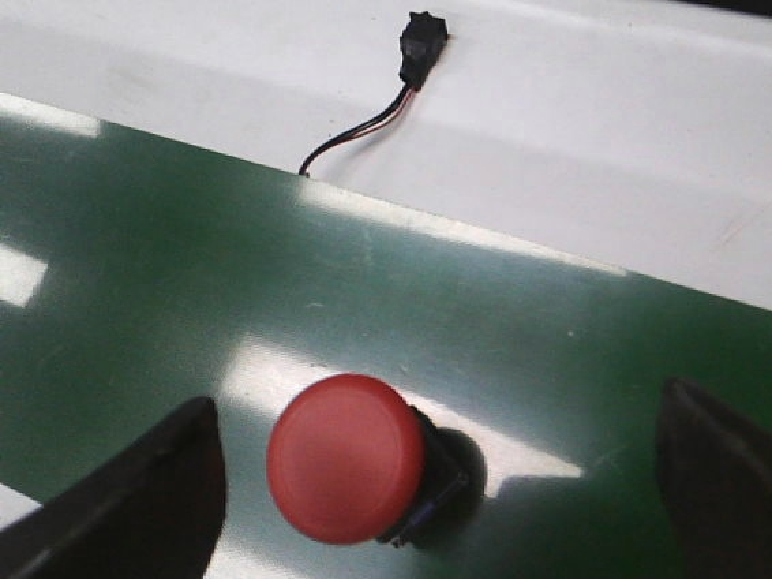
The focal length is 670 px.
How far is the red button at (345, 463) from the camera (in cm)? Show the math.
Real size ≈ 3.8 cm
Edges: (345, 374), (345, 542)
Size in the image = 542 − 374 = 168 px
Depth = focal length × real size ÷ size in the image = 670 × 3.8 ÷ 168 = 15.2 cm
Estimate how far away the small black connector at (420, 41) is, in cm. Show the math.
Real size ≈ 3.7 cm
Edges: (402, 79), (433, 16)
Size in the image = √((433 − 402)² + (79 − 16)²) = 70 px
Depth = focal length × real size ÷ size in the image = 670 × 3.7 ÷ 70 = 35.4 cm
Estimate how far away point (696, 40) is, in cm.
33.5
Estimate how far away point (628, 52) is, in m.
0.339
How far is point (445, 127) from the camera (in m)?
0.341
